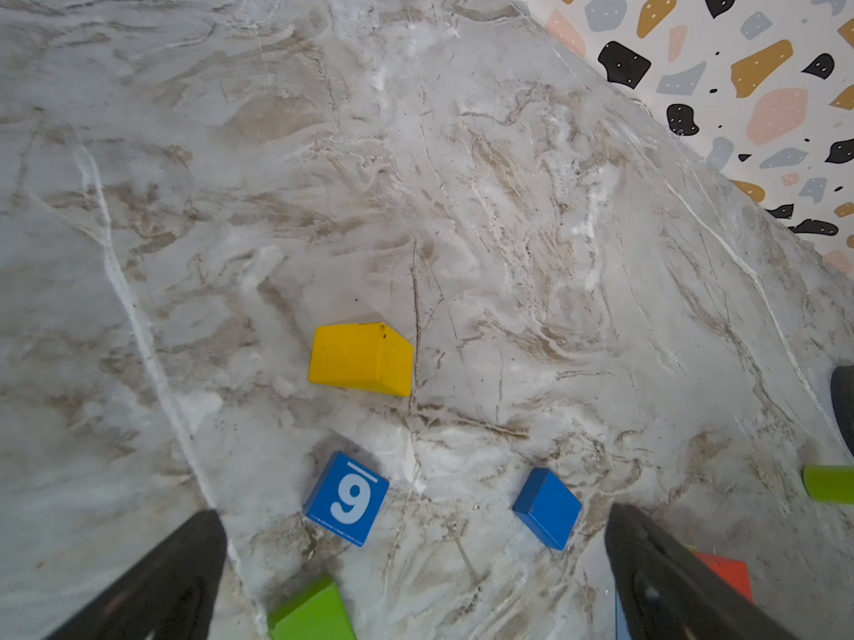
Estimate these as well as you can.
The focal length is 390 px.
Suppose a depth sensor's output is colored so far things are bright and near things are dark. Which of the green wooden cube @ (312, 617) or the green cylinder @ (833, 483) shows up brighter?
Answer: the green cylinder
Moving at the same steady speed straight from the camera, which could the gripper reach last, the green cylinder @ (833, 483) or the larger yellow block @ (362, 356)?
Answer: the green cylinder
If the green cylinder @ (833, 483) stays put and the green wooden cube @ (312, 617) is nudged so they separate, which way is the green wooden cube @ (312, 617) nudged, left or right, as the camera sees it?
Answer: left
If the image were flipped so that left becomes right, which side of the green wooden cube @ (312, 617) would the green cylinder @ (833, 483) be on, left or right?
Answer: left
